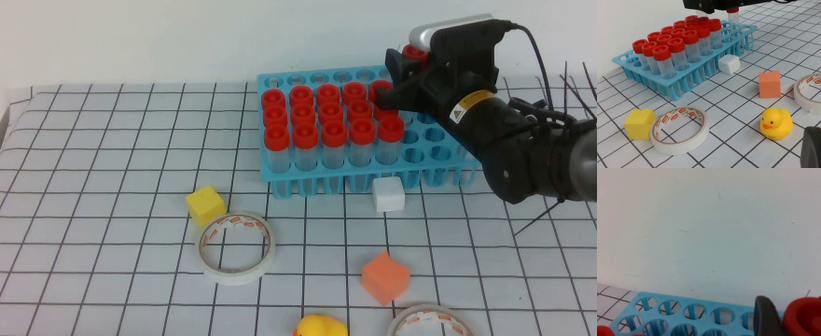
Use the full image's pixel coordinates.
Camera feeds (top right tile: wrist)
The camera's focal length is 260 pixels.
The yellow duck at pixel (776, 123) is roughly 5.0 centimeters across.
